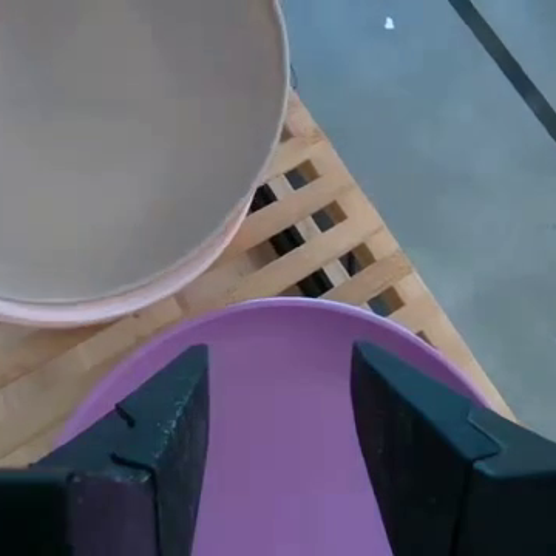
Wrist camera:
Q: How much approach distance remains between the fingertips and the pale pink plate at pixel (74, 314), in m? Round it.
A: Something like 0.10 meters.
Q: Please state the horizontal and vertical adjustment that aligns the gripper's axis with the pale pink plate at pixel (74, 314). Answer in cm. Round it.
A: It's 8 centimeters to the left and 3 centimeters down in the gripper's frame.
